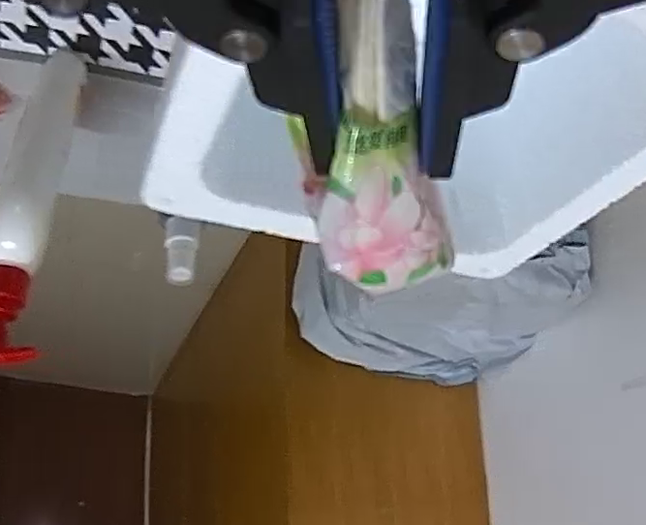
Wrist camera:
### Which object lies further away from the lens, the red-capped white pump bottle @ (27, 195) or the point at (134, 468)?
the point at (134, 468)

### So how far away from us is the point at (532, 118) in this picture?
approx. 259 mm

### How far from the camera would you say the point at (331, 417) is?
approx. 1440 mm

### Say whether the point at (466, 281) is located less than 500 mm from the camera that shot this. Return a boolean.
false

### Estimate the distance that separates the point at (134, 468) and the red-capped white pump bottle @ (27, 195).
approx. 3602 mm

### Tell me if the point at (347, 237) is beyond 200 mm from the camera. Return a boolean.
false

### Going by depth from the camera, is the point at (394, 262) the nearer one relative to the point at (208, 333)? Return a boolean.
true

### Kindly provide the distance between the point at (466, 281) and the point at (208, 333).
approx. 1378 mm

